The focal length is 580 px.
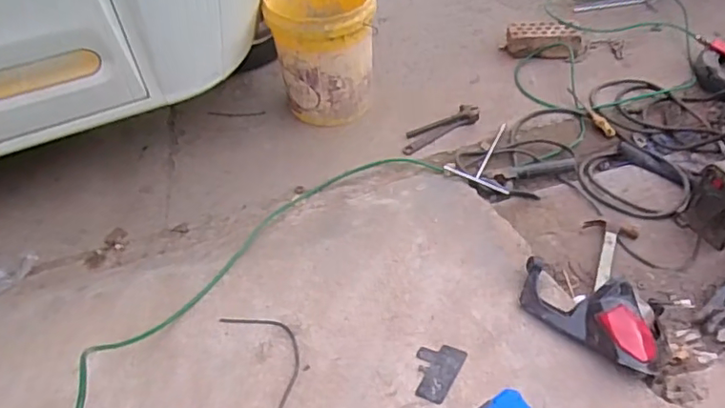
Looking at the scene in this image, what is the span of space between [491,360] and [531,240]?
1.386ft

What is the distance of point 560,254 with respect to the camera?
132.6 cm

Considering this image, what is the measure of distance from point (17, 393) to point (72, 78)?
25.17 inches

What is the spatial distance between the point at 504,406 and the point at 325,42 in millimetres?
993

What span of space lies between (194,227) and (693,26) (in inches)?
66.54

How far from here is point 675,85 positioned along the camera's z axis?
168.8 cm

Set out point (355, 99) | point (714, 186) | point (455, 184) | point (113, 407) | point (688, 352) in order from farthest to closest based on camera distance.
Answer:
point (355, 99) → point (455, 184) → point (714, 186) → point (688, 352) → point (113, 407)

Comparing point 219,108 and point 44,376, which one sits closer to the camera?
point 44,376

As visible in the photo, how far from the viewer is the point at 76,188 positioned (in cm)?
156.6

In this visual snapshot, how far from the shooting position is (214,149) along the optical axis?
1.657 m

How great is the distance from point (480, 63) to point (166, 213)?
1.060 meters

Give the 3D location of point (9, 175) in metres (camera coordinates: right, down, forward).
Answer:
(-0.910, -0.073, 1.514)

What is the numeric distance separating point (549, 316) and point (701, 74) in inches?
41.81

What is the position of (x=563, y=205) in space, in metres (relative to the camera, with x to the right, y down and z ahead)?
(0.504, 0.004, 1.436)

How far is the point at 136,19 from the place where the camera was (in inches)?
48.29

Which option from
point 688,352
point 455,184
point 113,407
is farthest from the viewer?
point 455,184

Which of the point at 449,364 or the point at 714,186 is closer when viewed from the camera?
the point at 449,364

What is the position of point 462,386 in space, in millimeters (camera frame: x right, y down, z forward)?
(171, 313, 991)

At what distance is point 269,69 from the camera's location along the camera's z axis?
75.36 inches

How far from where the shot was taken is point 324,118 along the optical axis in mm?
1653

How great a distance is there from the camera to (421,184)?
4.868 feet

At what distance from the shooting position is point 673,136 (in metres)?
1.564

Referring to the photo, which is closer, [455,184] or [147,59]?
[147,59]
